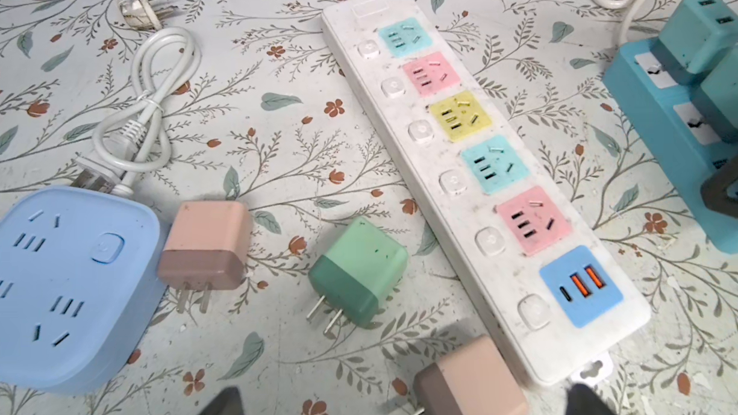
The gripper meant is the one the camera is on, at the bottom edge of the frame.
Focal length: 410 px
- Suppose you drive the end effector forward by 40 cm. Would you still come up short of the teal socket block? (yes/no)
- no
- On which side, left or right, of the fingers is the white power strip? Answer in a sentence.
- To reach the white power strip, the hand has to go right.
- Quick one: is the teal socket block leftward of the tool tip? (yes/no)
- no
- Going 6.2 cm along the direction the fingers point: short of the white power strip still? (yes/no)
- yes
